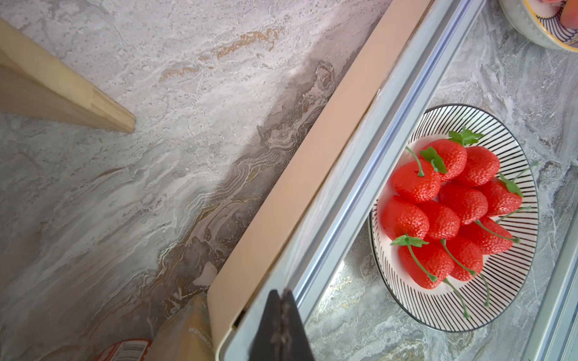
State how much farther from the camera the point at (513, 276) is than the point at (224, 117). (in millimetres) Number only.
43

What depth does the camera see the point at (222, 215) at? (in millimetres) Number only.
190

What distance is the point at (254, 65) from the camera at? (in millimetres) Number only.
199

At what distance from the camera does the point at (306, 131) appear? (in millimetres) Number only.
213

